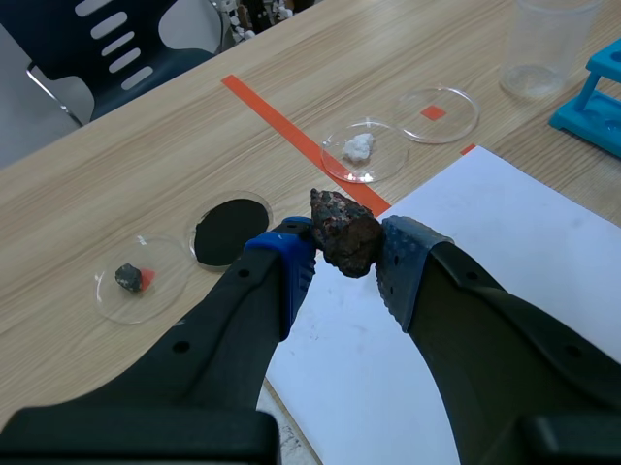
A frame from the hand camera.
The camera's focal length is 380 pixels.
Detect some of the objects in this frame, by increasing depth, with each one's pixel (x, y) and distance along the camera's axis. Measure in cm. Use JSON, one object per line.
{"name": "white paper sheet", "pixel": [360, 390], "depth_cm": 27.2}
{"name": "small dark gray rock", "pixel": [127, 276], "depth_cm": 34.0}
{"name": "clear plastic cup", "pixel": [545, 39], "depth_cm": 36.5}
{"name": "blue test tube rack", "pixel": [594, 116], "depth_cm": 36.6}
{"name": "clear petri dish", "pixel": [162, 261], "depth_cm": 36.8}
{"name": "clear petri dish", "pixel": [217, 232], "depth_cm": 37.4}
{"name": "white powder clump", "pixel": [358, 149], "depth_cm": 39.3}
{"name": "clear petri dish", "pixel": [368, 150], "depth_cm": 39.5}
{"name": "clear petri dish", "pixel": [438, 114], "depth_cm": 42.4}
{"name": "dark blue chair", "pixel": [116, 48], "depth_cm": 105.6}

